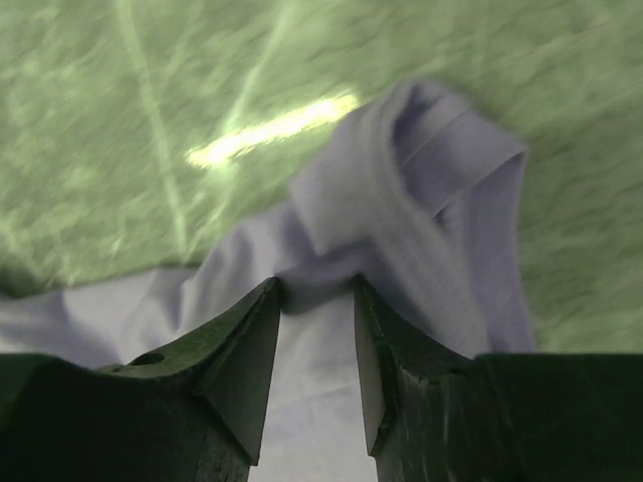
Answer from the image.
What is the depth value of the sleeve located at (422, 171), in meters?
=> 0.13
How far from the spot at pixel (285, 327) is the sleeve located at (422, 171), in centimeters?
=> 9
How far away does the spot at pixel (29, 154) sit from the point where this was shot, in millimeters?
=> 185
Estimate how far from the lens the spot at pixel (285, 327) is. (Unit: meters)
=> 0.17
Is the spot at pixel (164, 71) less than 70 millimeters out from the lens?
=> no
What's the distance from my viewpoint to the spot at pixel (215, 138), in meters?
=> 0.15
